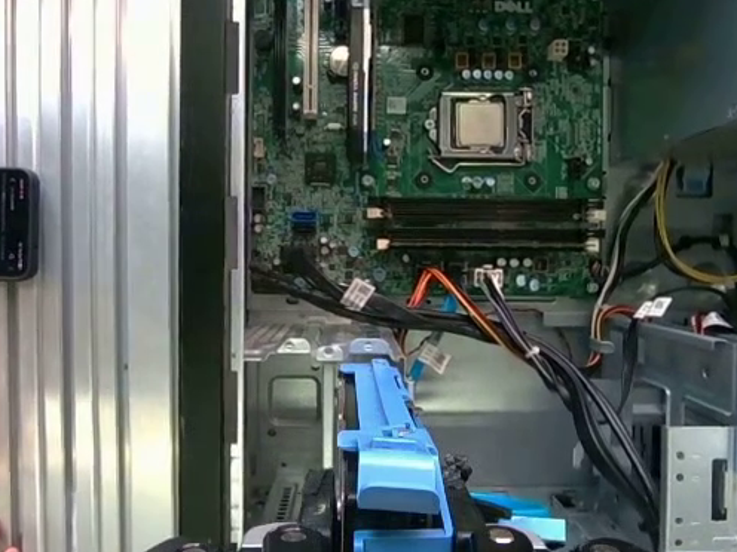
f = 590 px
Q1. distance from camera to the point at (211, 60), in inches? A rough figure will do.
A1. Somewhere near 10 in.

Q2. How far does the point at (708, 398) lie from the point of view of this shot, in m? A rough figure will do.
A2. 0.29 m.

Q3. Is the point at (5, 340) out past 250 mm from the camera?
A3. yes

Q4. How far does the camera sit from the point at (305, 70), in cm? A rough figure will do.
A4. Looks like 39 cm.

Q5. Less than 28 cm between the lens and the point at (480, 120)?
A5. no

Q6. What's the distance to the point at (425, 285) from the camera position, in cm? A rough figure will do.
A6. Maybe 37 cm.

